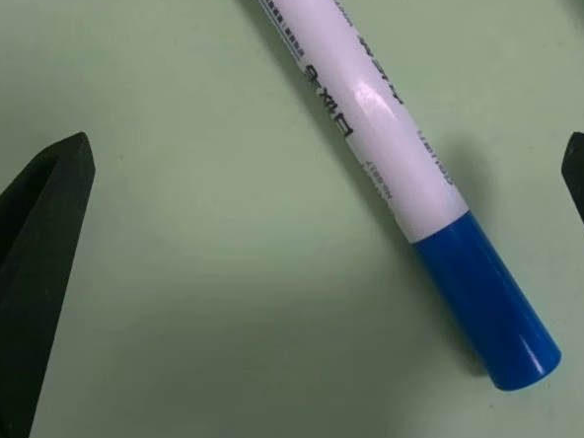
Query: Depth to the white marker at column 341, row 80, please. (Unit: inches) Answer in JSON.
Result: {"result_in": 5.6}
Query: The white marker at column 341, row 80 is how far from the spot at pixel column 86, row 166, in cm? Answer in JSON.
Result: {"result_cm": 5.9}
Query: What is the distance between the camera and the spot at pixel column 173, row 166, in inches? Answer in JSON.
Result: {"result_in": 6.1}
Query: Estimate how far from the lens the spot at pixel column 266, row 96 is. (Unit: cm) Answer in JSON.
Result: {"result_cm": 15.6}
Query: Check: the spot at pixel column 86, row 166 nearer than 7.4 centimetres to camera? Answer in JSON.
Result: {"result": false}
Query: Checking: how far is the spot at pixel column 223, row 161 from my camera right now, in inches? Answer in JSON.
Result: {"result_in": 6.1}
